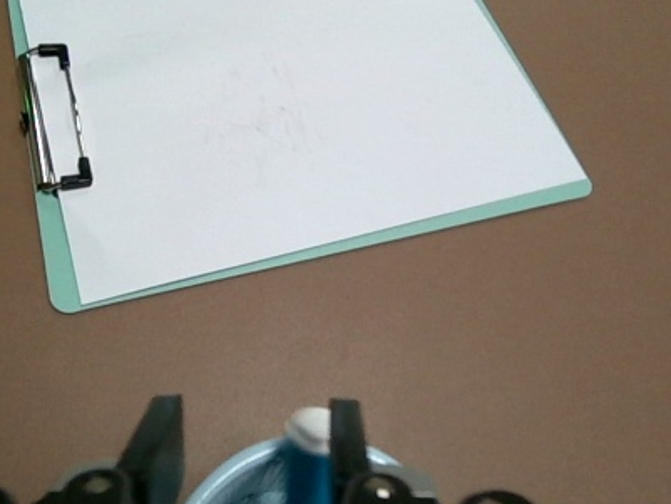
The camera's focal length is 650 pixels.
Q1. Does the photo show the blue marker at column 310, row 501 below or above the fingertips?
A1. Below.

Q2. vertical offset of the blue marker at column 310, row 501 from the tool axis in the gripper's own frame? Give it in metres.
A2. Down 0.024 meters.

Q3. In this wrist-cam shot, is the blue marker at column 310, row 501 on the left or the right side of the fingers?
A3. Right.

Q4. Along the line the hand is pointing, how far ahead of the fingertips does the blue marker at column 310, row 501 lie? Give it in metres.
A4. About 0.011 meters.

